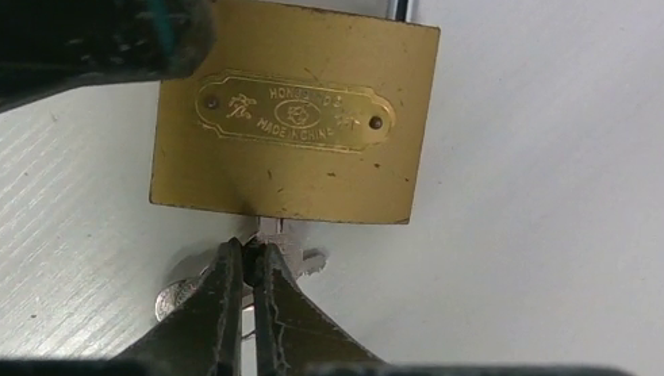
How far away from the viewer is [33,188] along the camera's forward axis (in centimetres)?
14.2

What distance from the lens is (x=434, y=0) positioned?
0.518ft

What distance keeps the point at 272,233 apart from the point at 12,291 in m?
0.071

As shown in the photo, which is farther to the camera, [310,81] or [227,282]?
[310,81]

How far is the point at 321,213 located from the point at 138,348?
0.223 ft

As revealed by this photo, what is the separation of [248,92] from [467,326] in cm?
9.6

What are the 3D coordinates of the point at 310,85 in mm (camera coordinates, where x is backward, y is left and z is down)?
(-133, 5, -23)

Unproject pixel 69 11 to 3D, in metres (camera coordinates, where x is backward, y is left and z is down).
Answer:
(-0.077, 0.036, -0.024)

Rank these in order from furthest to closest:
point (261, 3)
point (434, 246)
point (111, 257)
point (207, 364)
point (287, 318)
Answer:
point (434, 246) → point (111, 257) → point (261, 3) → point (287, 318) → point (207, 364)

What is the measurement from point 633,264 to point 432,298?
62 millimetres

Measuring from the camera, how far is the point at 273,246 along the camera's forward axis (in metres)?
0.139

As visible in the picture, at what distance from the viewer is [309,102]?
0.134m

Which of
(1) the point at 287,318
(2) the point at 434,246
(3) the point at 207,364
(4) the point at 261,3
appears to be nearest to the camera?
(3) the point at 207,364

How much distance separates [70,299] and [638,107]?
0.166 m

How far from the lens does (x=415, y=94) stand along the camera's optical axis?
0.140 m

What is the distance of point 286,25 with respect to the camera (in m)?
0.130

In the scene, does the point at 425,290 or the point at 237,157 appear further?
the point at 425,290

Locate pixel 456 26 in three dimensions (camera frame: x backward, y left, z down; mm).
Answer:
(-160, -32, -43)

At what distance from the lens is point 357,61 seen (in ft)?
0.441

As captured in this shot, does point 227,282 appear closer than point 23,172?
Yes

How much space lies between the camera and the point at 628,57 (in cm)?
17.3

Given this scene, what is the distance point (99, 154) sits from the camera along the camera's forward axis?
14.4 centimetres

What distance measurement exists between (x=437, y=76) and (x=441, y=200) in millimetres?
34
